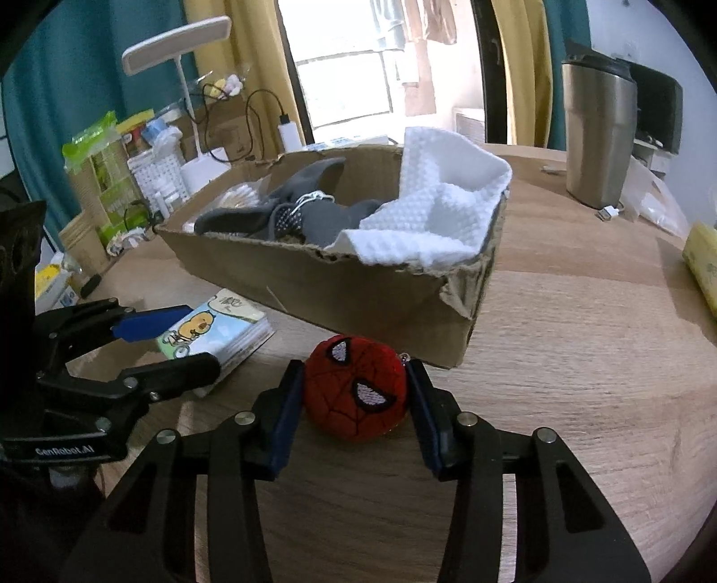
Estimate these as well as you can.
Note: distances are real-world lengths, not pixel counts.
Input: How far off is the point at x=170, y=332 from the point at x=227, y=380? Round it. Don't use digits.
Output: five centimetres
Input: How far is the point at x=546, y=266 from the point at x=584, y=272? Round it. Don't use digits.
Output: three centimetres
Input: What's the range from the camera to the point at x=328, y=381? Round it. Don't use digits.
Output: ten centimetres
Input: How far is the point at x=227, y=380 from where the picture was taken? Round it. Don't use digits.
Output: fifteen centimetres
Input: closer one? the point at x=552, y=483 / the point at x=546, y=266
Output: the point at x=552, y=483
